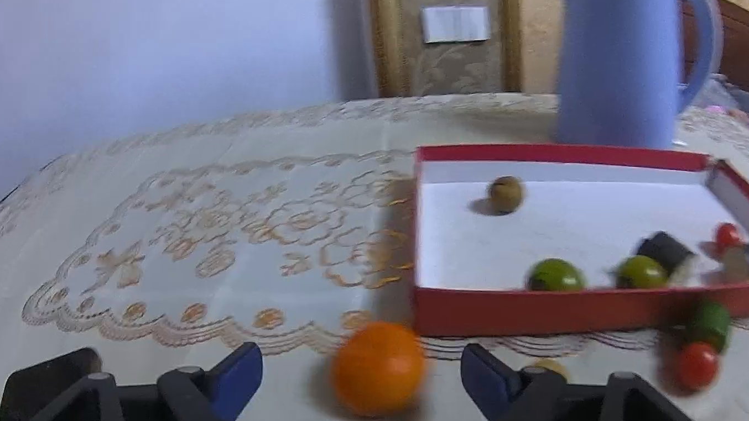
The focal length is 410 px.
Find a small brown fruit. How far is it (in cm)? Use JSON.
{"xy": [506, 192], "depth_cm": 29.1}
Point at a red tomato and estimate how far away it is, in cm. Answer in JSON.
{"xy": [696, 362], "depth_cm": 14.6}
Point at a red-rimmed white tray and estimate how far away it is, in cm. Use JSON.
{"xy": [595, 202], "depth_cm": 30.3}
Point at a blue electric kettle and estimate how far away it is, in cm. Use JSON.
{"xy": [623, 95], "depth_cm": 33.7}
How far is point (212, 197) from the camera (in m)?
0.39
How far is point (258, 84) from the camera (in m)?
0.97
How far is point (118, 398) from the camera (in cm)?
7.9
